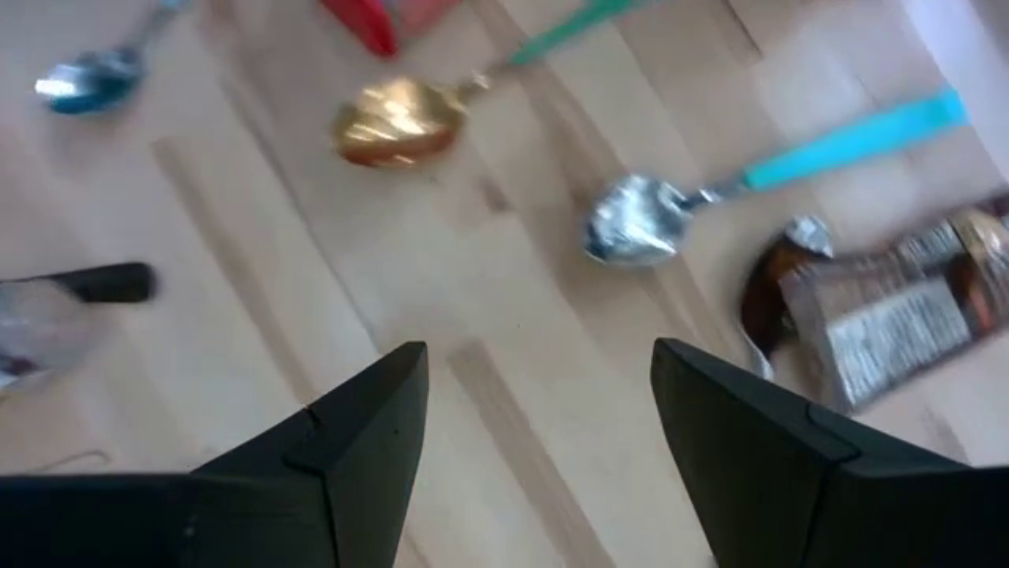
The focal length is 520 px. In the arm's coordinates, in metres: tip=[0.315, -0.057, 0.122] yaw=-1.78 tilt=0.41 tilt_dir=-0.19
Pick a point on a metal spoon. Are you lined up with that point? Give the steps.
Metal spoon: at (636, 227)
Spot straight below the gripper: (528, 333)
Gap right in the image ~ 0.047 m
Gap up in the image ~ 0.047 m
Image right, in the arm's axes = (cos(yaw), sin(yaw)) = (cos(-1.78), sin(-1.78)) = (-0.208, -0.978)
Image up, in the arm's axes = (-sin(yaw), cos(yaw)) = (0.978, -0.208)
Move = gap right * image right + gap up * image up = 0.047 * (-0.208, -0.978) + 0.047 * (0.978, -0.208) = (0.036, -0.056) m
Target = tip + move = (0.315, -0.057) + (0.036, -0.056) = (0.351, -0.113) m
Distance to move = sqrt(0.036**2 + (-0.056)**2) = 0.067 m
Lined up (within 0.02 m)? 0.067 >= 0.02, so no
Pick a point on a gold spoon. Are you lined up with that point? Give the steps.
Gold spoon: at (398, 127)
Spot straight below the gripper: (528, 333)
Gap right in the image ~ -0.056 m
Gap up in the image ~ 0.087 m
Image right, in the arm's axes = (cos(yaw), sin(yaw)) = (cos(-1.78), sin(-1.78)) = (-0.208, -0.978)
Image up, in the arm's axes = (-sin(yaw), cos(yaw)) = (0.978, -0.208)
Move = gap right * image right + gap up * image up = -0.056 * (-0.208, -0.978) + 0.087 * (0.978, -0.208) = (0.097, 0.037) m
Target = tip + move = (0.315, -0.057) + (0.097, 0.037) = (0.412, -0.020) m
Distance to move = sqrt(0.097**2 + 0.037**2) = 0.104 m
Lined up (within 0.02 m)? 0.104 >= 0.02, so no
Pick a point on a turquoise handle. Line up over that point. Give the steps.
Turquoise handle: at (902, 127)
Spot straight below the gripper: (528, 333)
Gap right in the image ~ 0.177 m
Gap up in the image ~ 0.097 m
Image right, in the arm's axes = (cos(yaw), sin(yaw)) = (cos(-1.78), sin(-1.78)) = (-0.208, -0.978)
Image up, in the arm's axes = (-sin(yaw), cos(yaw)) = (0.978, -0.208)
Move = gap right * image right + gap up * image up = 0.177 * (-0.208, -0.978) + 0.097 * (0.978, -0.208) = (0.058, -0.193) m
Target = tip + move = (0.315, -0.057) + (0.058, -0.193) = (0.373, -0.250) m
Distance to move = sqrt(0.058**2 + (-0.193)**2) = 0.202 m
Lined up already (within 0.02 m)? 0.202 >= 0.02, so no
